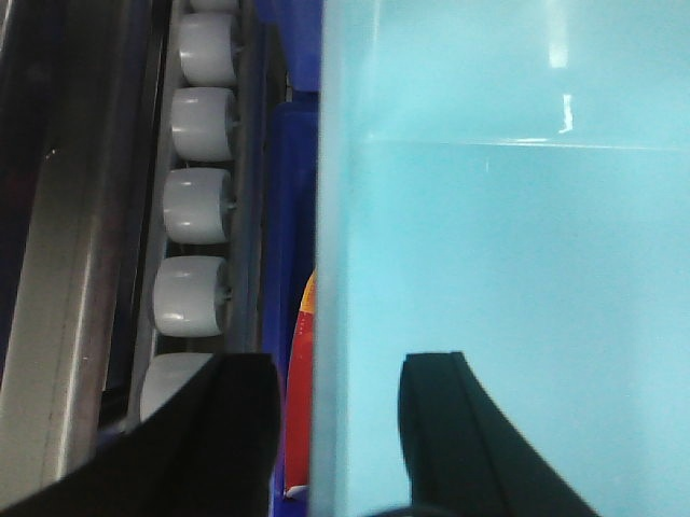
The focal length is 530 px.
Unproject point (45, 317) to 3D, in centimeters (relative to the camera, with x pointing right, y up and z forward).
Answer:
(-11.5, -3.4, 21.4)

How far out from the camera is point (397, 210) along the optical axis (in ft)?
0.73

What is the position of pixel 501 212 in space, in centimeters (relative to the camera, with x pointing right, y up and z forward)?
(6.6, 0.8, 20.8)

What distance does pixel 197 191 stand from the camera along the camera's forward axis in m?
0.21

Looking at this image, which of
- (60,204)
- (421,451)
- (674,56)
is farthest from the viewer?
(60,204)

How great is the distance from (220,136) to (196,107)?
1.6 cm

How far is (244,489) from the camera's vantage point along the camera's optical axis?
0.07 m

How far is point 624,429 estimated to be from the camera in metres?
0.20

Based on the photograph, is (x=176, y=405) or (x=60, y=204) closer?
(x=176, y=405)

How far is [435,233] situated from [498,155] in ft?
0.13

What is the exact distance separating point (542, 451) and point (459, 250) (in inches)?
3.33

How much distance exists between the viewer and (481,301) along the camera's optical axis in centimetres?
20.1

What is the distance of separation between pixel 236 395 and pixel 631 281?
17.8cm

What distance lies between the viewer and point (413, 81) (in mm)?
210

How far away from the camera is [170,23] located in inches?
9.66

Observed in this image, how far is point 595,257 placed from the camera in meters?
0.21

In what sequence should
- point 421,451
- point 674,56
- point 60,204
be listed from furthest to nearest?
1. point 60,204
2. point 674,56
3. point 421,451

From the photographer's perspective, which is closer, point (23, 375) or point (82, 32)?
point (23, 375)

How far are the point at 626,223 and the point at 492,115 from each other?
6.8 centimetres

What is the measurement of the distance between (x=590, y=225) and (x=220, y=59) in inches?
6.69

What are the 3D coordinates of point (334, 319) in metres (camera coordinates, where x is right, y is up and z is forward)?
(0.000, -0.017, 0.107)

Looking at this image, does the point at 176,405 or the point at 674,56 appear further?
the point at 674,56

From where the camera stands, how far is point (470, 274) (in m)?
0.20
